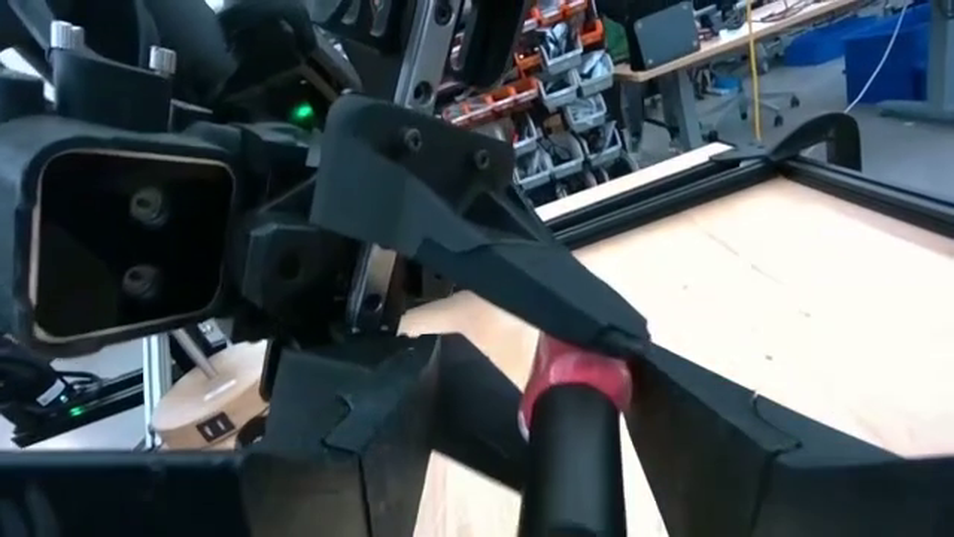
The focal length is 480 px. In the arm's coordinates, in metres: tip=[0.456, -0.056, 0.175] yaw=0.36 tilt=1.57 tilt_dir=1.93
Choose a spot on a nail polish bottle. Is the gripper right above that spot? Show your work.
Nail polish bottle: pixel (573, 384)
Where the gripper would land: (525, 353)
Gap right in the image ≈ 0.008 m
Gap up in the image ≈ -0.019 m
Image right, in the arm's axes = (cos(yaw), sin(yaw)) = (cos(0.36), sin(0.36)) = (0.936, 0.352)
Image up, in the arm's axes = (-sin(yaw), cos(yaw)) = (-0.352, 0.936)
Move = gap right × image right + gap up × image up = 0.008 × (0.936, 0.352) + (-0.019) × (-0.352, 0.936) = (0.014, -0.015) m
Target = tip + move = (0.456, -0.056) + (0.014, -0.015) = (0.470, -0.071) m
Length of the move = √(0.014² + (-0.015)²) = 0.021 m
Lined up (within 0.02 m)? 0.021 ≥ 0.02, so no
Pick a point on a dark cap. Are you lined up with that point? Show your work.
Dark cap: pixel (576, 458)
Where the gripper would land: (525, 353)
Gap right in the image ≈ 0.005 m
Gap up in the image ≈ -0.034 m
Image right, in the arm's axes = (cos(yaw), sin(yaw)) = (cos(0.36), sin(0.36)) = (0.936, 0.352)
Image up, in the arm's axes = (-sin(yaw), cos(yaw)) = (-0.352, 0.936)
Move = gap right × image right + gap up × image up = 0.005 × (0.936, 0.352) + (-0.034) × (-0.352, 0.936) = (0.017, -0.030) m
Target = tip + move = (0.456, -0.056) + (0.017, -0.030) = (0.473, -0.086) m
Length of the move = √(0.017² + (-0.030)²) = 0.034 m
Lined up (within 0.02 m)? 0.034 ≥ 0.02, so no
